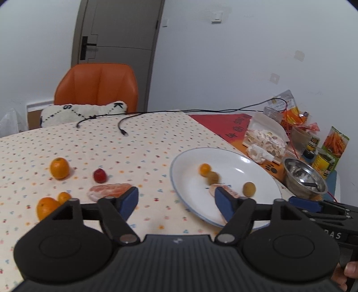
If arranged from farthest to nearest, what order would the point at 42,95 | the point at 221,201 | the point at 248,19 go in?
the point at 42,95 > the point at 248,19 > the point at 221,201

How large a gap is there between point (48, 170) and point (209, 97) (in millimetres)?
1096

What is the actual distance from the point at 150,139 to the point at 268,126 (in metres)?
0.34

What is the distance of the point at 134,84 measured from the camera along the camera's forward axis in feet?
2.60

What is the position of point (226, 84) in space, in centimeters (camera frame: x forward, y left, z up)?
(100.7, -31.6, 43.3)

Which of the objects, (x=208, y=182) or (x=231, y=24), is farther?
(x=231, y=24)

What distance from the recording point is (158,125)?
0.50 m

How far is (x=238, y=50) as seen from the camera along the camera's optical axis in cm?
86.3

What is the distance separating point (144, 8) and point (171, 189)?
6.060 ft

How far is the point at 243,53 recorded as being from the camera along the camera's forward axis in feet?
2.76

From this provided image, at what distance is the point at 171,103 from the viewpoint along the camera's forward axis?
5.033 feet

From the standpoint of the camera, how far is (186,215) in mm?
241

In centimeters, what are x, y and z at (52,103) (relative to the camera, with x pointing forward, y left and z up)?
(122.7, 121.4, 45.3)

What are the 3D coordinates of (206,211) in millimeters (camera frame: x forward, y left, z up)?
(247, -44, -96)

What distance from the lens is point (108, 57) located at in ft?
4.45

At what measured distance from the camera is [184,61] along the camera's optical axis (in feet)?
4.20

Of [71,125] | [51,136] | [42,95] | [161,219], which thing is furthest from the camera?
[42,95]

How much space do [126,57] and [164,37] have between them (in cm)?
44.8

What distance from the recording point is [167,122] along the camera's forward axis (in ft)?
1.76

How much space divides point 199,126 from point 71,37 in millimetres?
1494

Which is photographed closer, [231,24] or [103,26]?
[231,24]

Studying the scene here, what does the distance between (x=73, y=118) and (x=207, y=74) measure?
0.93m

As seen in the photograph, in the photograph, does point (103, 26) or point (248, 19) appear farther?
point (103, 26)
